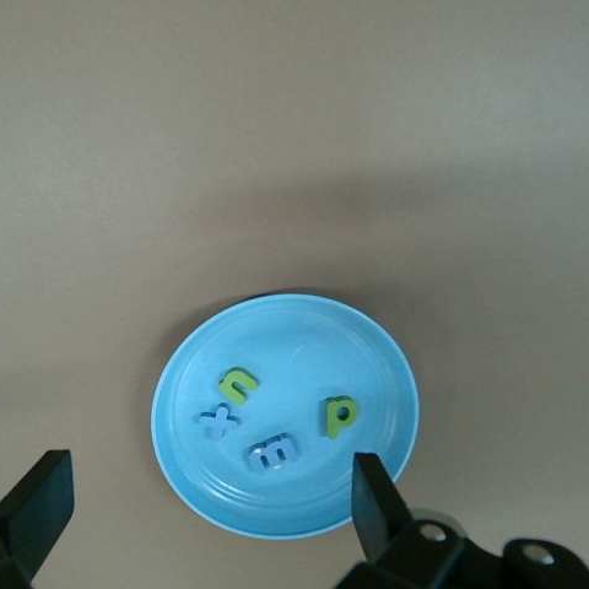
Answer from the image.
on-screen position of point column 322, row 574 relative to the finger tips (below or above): below
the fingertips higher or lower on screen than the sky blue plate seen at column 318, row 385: lower
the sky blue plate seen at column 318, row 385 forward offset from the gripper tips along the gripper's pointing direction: 0.206m
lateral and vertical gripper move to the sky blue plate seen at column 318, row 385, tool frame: 0.069m right / 0.023m down
